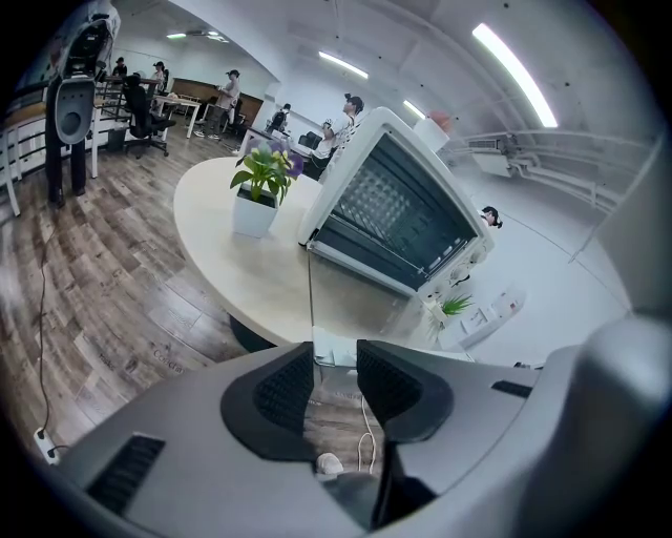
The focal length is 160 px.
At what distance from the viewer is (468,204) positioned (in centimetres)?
23.9

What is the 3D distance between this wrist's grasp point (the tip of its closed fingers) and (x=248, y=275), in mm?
157

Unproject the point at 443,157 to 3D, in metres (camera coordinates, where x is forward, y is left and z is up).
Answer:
(3.699, -3.318, 3.320)

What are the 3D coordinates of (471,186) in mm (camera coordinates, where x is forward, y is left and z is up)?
(2975, -3428, 1988)

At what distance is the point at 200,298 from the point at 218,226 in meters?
0.83

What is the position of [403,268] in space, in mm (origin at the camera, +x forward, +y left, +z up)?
(380, -174, -6)

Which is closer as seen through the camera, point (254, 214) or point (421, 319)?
point (254, 214)

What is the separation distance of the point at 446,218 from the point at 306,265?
13.18 inches

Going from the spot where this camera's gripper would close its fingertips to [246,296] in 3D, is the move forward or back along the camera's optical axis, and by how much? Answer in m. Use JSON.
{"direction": "forward", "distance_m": 0.066}

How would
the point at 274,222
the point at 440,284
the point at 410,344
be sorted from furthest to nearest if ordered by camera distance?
1. the point at 440,284
2. the point at 274,222
3. the point at 410,344

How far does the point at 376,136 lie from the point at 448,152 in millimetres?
5772

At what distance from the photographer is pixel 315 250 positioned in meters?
0.30

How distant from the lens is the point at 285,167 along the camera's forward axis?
0.650ft

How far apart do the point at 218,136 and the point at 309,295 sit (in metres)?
5.13

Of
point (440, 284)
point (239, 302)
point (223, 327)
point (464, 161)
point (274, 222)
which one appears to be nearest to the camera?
point (239, 302)

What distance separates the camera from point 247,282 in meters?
0.19

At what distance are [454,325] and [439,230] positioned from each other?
226.2cm

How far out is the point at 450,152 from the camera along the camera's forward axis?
3.44 m

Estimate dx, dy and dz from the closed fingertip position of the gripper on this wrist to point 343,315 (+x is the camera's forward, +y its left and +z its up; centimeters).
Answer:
(13.6, -0.7, -2.6)

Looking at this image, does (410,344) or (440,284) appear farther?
(440,284)

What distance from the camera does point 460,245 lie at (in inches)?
13.07

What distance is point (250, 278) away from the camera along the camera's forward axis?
197mm

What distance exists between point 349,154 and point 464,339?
2.42m

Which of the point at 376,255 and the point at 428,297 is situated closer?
the point at 376,255

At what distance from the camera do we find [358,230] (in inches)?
12.08

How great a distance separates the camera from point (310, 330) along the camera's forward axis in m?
0.19

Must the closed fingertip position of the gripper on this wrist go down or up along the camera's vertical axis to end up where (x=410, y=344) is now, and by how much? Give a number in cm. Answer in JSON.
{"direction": "down", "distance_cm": 10.5}
